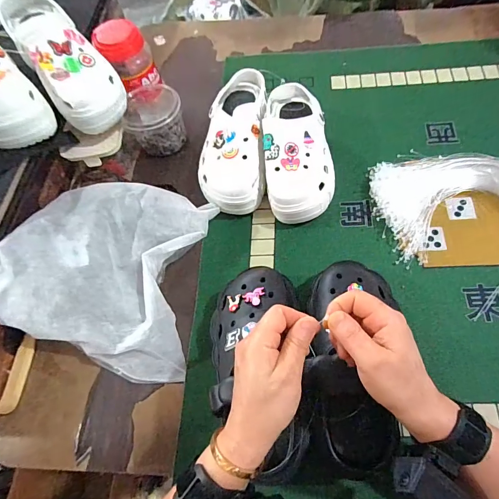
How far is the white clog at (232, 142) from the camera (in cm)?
59.5
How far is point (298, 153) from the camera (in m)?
0.541
